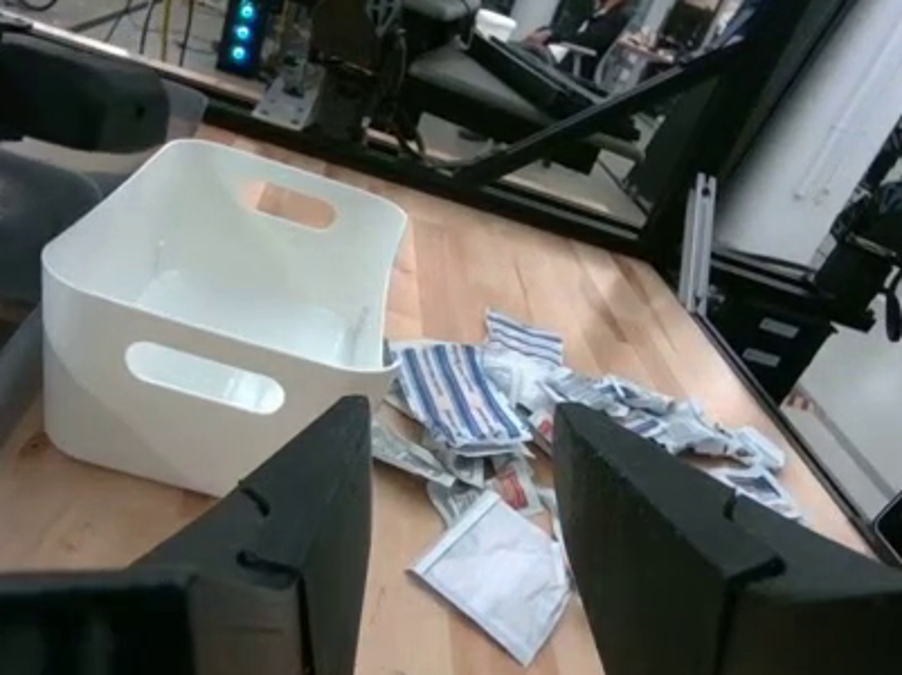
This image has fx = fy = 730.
L/R of the white bin at (214, 304) w.r.t. gripper: Left
jaw tips to the white bin at (214, 304) forward along the tool axis: 317 millimeters
